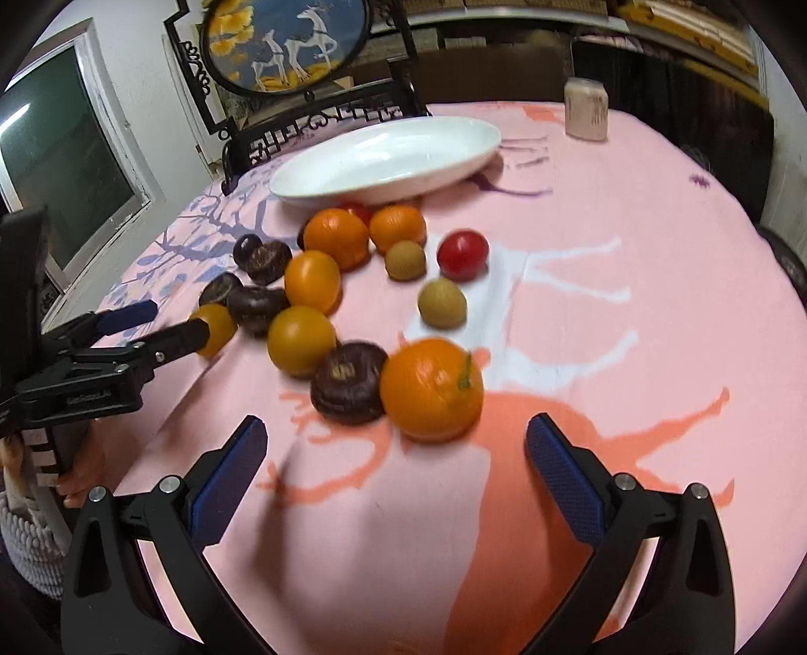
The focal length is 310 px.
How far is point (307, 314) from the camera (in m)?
0.153
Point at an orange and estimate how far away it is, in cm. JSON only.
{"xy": [433, 390], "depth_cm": 10.6}
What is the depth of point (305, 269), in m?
0.176
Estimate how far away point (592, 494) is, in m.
0.062
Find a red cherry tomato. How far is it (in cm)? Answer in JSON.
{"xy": [463, 251], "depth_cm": 17.1}
